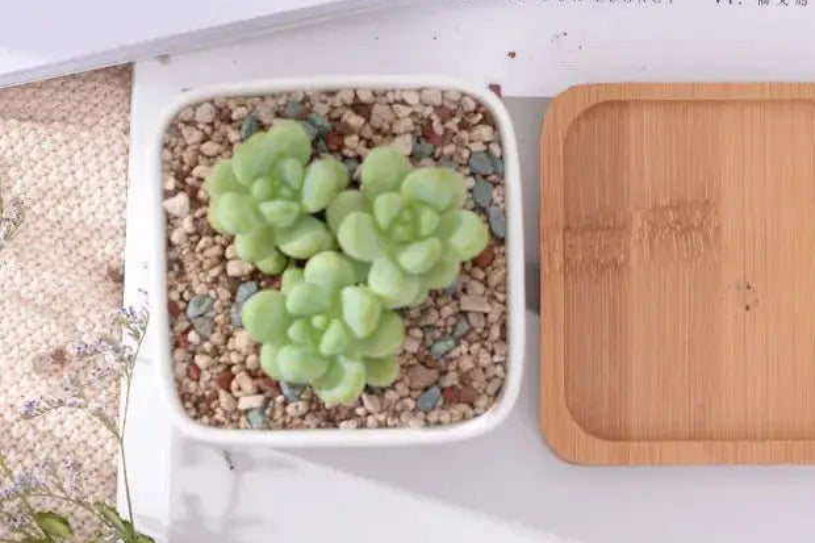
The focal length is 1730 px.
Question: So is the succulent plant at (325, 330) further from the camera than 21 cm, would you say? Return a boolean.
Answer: True

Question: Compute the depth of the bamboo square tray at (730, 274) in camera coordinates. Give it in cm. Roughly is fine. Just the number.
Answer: 39

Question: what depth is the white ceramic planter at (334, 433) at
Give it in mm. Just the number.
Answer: 355

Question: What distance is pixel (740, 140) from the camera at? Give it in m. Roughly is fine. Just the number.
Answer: 0.39

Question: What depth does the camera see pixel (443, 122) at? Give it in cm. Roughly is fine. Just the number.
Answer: 36

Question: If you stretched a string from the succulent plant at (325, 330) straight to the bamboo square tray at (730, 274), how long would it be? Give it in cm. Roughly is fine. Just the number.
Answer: 11

